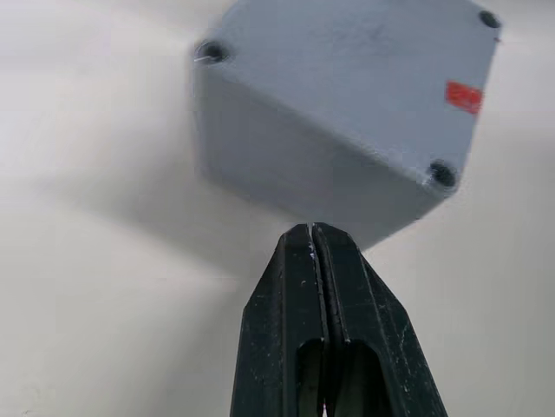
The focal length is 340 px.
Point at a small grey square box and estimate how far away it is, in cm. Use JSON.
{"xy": [338, 108], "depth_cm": 8.5}
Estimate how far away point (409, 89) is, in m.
0.094
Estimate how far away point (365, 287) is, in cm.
6.5
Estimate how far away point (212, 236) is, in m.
0.120
